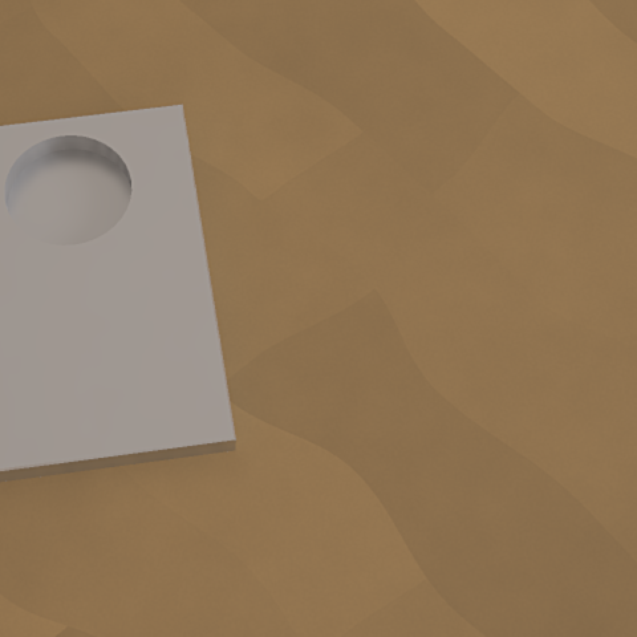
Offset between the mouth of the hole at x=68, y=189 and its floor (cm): 0.7
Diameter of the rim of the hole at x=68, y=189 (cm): 3.5
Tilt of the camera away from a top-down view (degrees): 26
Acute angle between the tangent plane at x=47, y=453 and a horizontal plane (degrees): 0
